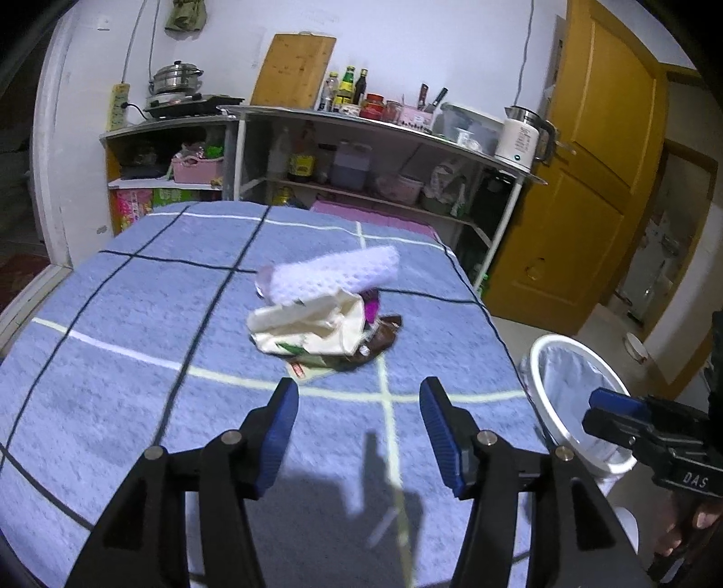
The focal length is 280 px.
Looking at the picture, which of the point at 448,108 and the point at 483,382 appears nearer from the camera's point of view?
the point at 483,382

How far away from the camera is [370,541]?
4.98 inches

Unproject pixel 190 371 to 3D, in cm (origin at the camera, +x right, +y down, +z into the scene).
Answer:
(-13.6, 4.9, 19.3)

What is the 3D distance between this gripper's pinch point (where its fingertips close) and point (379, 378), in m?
0.11

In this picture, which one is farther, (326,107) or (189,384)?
(326,107)

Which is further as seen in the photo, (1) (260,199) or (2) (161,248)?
(1) (260,199)

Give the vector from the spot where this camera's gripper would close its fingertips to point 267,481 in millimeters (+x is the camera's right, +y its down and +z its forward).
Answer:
(-26, 15, -63)

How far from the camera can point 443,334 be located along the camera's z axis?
0.29 m

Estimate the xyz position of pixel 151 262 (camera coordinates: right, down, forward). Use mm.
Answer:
(-269, -63, 286)

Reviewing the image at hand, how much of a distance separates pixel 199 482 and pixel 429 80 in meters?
1.47

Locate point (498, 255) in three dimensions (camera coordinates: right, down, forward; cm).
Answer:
(64.1, -25.2, 113.9)

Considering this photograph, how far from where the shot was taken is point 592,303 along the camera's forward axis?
1.21m

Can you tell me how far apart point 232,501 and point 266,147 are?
1293mm

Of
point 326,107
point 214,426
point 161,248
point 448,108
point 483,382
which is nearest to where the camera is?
point 214,426

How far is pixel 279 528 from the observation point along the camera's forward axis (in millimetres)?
122

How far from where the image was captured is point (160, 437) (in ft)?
0.47

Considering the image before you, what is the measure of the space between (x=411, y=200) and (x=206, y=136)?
2.977 ft

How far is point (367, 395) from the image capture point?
0.22 metres

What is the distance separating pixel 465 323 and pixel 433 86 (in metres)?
1.25

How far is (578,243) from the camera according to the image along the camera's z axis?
1.02 m

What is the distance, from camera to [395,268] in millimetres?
232

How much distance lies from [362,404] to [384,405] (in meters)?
0.02

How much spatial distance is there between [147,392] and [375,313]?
208 mm

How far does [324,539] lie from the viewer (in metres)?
0.12

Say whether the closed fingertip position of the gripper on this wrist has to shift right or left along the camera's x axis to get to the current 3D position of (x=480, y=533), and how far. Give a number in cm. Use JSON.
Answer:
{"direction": "right", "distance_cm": 2.6}

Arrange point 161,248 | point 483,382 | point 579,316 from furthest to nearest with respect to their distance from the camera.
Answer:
point 579,316
point 161,248
point 483,382

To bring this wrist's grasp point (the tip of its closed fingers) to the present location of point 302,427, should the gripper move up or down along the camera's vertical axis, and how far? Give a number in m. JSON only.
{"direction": "down", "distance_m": 0.048}
